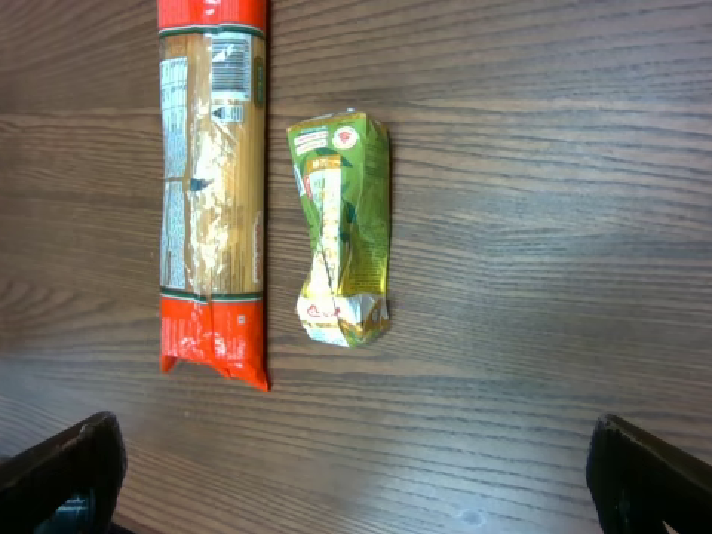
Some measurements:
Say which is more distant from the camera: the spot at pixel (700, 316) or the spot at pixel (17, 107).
the spot at pixel (17, 107)
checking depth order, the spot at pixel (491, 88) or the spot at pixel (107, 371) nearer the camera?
the spot at pixel (491, 88)
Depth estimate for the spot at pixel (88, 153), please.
roughly 41.9 cm
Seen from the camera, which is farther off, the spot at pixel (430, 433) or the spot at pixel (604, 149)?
the spot at pixel (430, 433)
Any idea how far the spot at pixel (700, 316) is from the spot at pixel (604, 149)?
roughly 10.1 cm
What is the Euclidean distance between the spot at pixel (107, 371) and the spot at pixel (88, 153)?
roughly 19.4 cm
